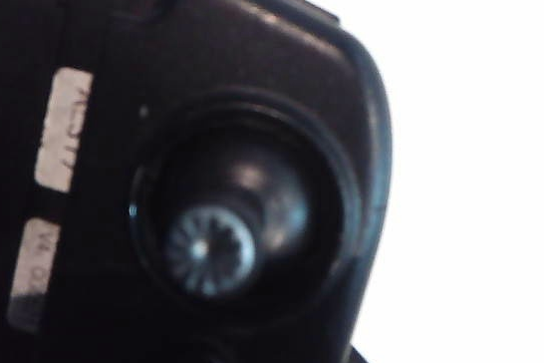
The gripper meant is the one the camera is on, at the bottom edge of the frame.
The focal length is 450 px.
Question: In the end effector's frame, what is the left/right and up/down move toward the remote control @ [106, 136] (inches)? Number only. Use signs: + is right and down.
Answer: [-0.3, -2.1]

